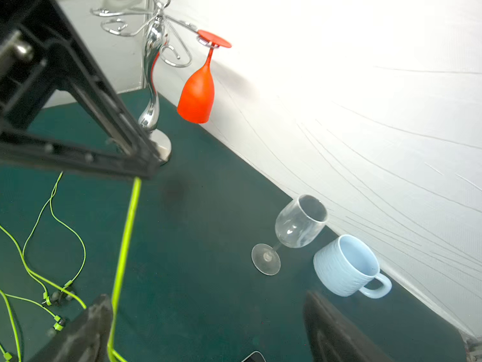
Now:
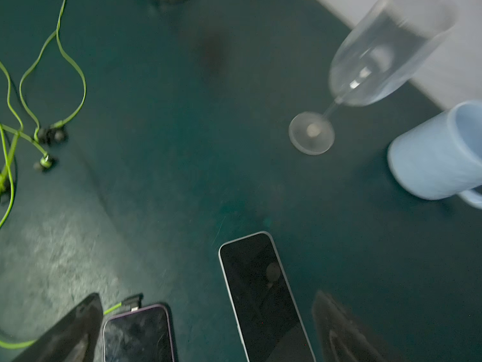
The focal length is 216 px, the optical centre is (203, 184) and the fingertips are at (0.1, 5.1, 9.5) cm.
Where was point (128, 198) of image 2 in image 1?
[141, 347]
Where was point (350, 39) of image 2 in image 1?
[283, 213]
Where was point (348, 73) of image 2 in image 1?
[283, 228]
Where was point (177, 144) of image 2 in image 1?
[174, 285]
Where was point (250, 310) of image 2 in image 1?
out of view
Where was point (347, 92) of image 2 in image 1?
[284, 237]
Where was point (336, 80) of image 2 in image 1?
[278, 229]
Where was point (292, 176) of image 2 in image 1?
[263, 296]
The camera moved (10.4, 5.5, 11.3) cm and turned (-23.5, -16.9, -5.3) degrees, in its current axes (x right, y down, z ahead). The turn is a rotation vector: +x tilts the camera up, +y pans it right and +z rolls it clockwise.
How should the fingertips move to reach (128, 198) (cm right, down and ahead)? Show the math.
Match in image 1: (141, 347)
Lens distortion: small
With the camera's turn undone = (141, 347) rotated by (23.5, 16.9, 5.3) degrees = (204, 230)
Disparity in x = 204 − 128 = 76 px
Pixels from centre = 204 − 203 = 1 px
Depth = (focal length × move right − pixels from centre × move ahead) ÷ disparity = (216 × 10.4 − 1 × 11.3) ÷ 76 = (2246.4 − 11.3) ÷ 76 = 2235.1 ÷ 76 = 29.4 cm
Right of the camera = (x − centre x) × depth ÷ focal length = (128 − 203) × 29.4 ÷ 216 = -10.2 cm
Down from the camera = (y − centre y) × depth ÷ focal length = (198 − 184) × 29.4 ÷ 216 = 1.9 cm
From the fingertips = (right, down, depth) − fingertips = (-10.2, 1.9, 29.4) − (0.1, 5.1, 9.5) = (-10.3, -3.2, 19.9) cm
If I closed now, would that point be between the fingertips? no
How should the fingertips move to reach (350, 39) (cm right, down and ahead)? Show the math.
Match in image 1: (283, 213)
Lens distortion: small, but non-square pixels can throw off triangulation
Estimated depth ≈ 21.9 cm
Right of the camera ≈ 15.0 cm
Down from the camera ≈ -13.7 cm
From the fingertips = (right, down, depth) − fingertips = (15.0, -13.7, 21.9) − (0.1, 5.1, 9.5) = (14.9, -18.8, 12.4) cm
If I closed now, would that point be between the fingertips? no
